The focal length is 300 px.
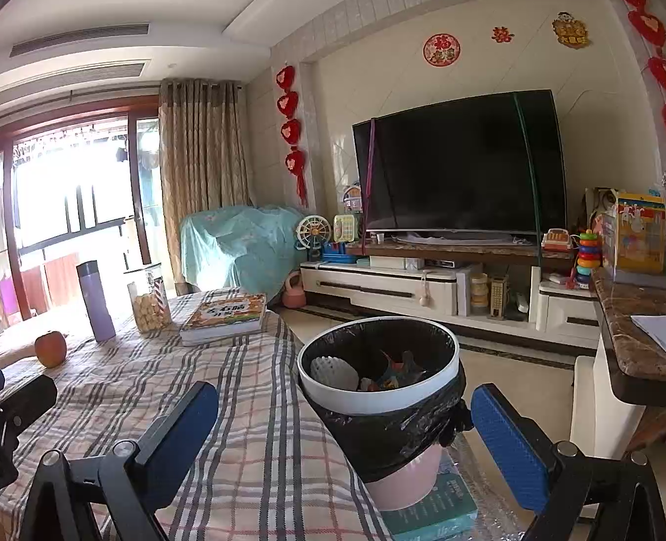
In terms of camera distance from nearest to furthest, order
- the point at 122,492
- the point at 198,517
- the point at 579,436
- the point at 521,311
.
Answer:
the point at 122,492
the point at 198,517
the point at 579,436
the point at 521,311

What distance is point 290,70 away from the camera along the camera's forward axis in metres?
2.150

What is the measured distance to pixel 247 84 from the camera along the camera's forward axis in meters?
2.815

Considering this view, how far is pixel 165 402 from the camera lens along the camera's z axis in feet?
1.057

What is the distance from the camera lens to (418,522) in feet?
0.981

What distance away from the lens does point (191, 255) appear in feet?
7.746

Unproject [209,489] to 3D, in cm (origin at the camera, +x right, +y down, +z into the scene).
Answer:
(-10.8, 18.2, 19.2)

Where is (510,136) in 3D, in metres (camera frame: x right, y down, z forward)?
(0.805, -0.639, 1.133)

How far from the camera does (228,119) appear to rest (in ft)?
8.946

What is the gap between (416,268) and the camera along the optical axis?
1.578 meters

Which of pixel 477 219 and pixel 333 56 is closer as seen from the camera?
pixel 477 219

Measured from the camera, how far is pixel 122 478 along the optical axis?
0.154 ft

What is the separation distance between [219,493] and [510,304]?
5.000 ft

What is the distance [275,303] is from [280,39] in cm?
233.8

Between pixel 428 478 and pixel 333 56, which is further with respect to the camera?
pixel 333 56

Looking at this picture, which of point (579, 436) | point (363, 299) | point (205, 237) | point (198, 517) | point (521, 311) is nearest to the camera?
point (198, 517)

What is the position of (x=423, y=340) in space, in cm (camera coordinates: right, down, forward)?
(13.3, 10.2, 42.7)

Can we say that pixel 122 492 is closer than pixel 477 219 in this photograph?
Yes

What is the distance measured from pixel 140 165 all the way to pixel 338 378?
10.235 feet

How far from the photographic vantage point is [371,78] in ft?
5.927

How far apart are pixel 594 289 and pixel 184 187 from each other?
2.927 metres

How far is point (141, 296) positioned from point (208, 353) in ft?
0.964

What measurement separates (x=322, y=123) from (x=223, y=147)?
1.137 m
